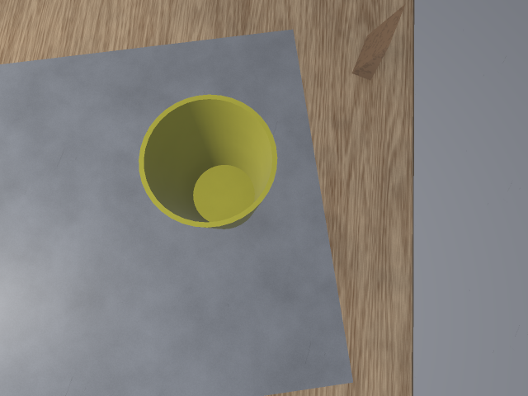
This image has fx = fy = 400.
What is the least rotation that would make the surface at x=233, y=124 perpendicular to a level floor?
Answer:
7 deg
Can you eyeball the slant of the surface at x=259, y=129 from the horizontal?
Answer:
82 deg
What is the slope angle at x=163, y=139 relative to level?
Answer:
83 deg
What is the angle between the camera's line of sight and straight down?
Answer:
12 deg
